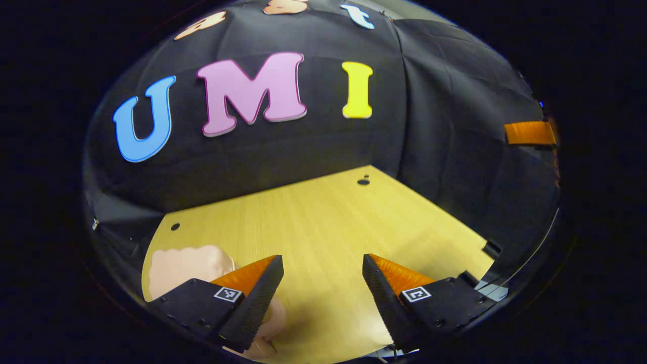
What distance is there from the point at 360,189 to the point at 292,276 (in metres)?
0.460

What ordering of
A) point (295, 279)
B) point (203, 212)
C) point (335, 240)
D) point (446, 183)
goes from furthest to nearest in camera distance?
point (446, 183)
point (203, 212)
point (335, 240)
point (295, 279)

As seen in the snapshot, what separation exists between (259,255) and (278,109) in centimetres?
52.9

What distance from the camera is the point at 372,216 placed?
1.716 ft

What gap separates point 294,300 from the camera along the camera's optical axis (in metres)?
0.274

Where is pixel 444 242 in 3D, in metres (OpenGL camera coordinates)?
(0.359, -0.200, -0.373)

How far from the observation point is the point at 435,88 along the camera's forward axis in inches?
22.19

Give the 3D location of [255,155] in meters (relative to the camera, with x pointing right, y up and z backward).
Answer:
(-0.265, 0.124, -0.553)

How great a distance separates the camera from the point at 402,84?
0.629m

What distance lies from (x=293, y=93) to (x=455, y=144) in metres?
0.822

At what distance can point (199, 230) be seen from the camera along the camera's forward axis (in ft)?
1.513

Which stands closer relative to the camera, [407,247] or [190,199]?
[407,247]

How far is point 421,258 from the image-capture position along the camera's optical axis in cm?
34.5

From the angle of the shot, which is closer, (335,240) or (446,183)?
(335,240)

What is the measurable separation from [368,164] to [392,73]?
582mm

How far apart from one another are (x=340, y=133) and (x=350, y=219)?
40.1 centimetres

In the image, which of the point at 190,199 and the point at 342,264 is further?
the point at 190,199

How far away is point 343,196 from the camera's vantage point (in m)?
0.628

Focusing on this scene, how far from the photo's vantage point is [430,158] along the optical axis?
2.585 ft

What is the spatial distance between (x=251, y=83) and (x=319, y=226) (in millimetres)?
581

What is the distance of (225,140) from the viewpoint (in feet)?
1.526

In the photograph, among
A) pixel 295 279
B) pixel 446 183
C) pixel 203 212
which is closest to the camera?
pixel 295 279

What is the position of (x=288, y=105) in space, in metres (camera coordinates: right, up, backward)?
(-0.133, 0.314, -0.499)
